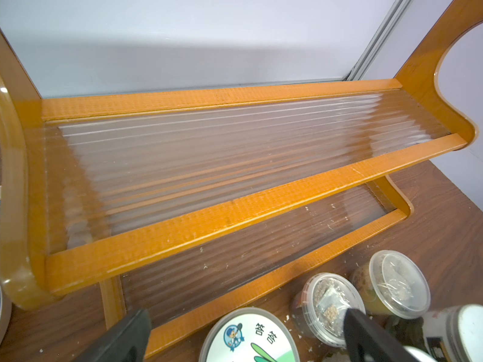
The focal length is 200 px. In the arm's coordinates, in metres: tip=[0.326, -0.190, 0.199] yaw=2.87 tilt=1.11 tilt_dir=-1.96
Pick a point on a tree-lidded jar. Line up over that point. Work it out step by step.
Tree-lidded jar: at (249, 342)
Where the gripper would land: (217, 326)
Gap right in the picture: about 0.027 m
Gap up in the picture: about -0.011 m
Picture right, in the arm's axes = (cos(yaw), sin(yaw)) = (cos(2.87), sin(2.87)) = (-0.963, 0.268)
Picture up, in the arm's axes = (-sin(yaw), cos(yaw)) = (-0.268, -0.963)
Move = gap right * picture right + gap up * picture up = 0.027 * (-0.963, 0.268) + (-0.011) * (-0.268, -0.963) = (-0.023, 0.018) m
Goal = tip + move = (0.326, -0.190) + (-0.023, 0.018) = (0.303, -0.172) m
Length of the move = sqrt((-0.023)^2 + 0.018^2) = 0.029 m
Lined up to begin with (within 0.02 m)? 0.029 >= 0.02, so no
